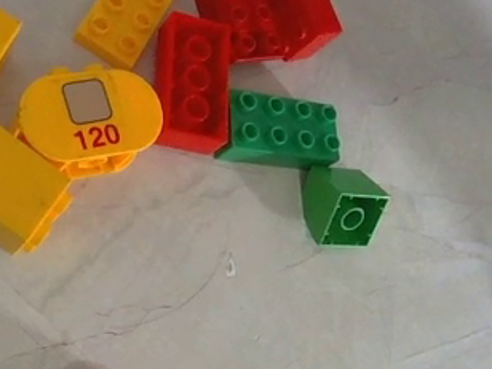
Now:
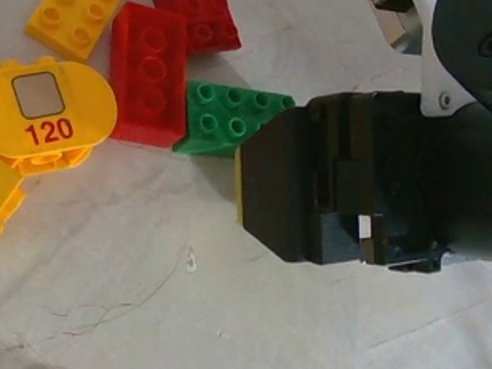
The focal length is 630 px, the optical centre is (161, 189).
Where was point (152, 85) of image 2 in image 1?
[196, 93]
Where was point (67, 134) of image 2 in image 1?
[114, 140]
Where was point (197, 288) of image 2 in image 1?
[235, 293]
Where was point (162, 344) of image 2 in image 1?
[200, 346]
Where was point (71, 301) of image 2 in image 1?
[113, 301]
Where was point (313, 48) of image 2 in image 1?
[355, 58]
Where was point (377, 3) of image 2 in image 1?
moved
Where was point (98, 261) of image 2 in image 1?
[140, 263]
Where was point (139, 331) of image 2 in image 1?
[178, 333]
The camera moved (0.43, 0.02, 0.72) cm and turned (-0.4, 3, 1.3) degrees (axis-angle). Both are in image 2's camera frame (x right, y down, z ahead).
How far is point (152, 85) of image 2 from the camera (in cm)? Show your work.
In image 1: (196, 93)
Lens distortion: small
Without the rotation = (196, 93) rotated by (0.4, -3, -1.3) degrees = (161, 88)
Disparity in x = 161 - 152 = 9 px, too small to triangulate
Depth ≈ 29.2 cm
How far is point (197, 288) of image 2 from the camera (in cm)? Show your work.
In image 1: (235, 293)
Lens distortion: small
Without the rotation = (235, 293) rotated by (0.4, -3, -1.3) degrees = (204, 287)
Disparity in x = 204 - 197 = 7 px, too small to triangulate
Depth ≈ 29.7 cm
